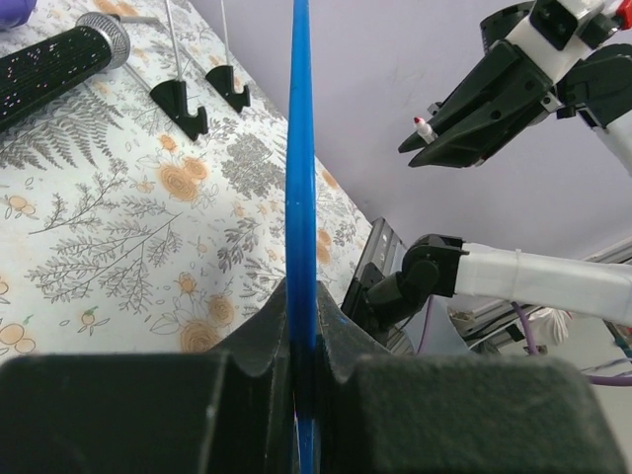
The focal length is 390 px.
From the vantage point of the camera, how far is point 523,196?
70.5cm

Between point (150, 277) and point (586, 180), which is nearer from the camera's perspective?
point (150, 277)

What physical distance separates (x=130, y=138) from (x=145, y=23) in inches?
9.79

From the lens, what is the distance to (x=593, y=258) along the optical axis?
0.701 m

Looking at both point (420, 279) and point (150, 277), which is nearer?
point (150, 277)

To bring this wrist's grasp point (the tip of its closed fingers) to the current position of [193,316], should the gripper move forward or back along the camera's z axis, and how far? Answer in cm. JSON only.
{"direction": "forward", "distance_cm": 16.9}

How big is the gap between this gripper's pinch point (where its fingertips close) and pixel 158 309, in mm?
189

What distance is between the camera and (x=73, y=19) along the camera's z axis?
41.1 centimetres

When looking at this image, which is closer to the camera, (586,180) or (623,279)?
(623,279)

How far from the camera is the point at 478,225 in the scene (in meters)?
0.752

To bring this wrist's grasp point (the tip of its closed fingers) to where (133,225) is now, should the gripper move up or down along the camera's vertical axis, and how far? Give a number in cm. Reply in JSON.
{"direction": "up", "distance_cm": 3.1}

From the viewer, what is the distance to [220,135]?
0.507 metres

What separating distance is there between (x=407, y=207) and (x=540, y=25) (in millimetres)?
474

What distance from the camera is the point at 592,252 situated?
2.337 ft

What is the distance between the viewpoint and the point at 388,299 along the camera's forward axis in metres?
0.514

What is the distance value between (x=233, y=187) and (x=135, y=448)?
0.451m

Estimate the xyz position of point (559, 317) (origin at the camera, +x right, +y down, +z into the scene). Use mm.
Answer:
(881, 270, 1344)

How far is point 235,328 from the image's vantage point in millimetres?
346

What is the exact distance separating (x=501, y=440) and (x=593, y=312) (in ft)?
1.628

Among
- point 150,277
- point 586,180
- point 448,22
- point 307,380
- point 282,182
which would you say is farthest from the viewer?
point 586,180

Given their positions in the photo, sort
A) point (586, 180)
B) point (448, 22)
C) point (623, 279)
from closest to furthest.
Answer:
1. point (623, 279)
2. point (448, 22)
3. point (586, 180)

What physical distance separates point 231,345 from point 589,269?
46.9 centimetres

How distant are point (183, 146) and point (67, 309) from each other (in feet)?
0.787

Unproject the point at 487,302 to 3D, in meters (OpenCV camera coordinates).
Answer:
(0.378, 0.131, 0.814)

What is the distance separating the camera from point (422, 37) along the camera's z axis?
641mm

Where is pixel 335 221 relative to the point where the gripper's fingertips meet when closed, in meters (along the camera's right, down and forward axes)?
(0.045, -0.049, 0.480)

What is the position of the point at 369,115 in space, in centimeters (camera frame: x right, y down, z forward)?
(11.4, -23.3, 71.7)
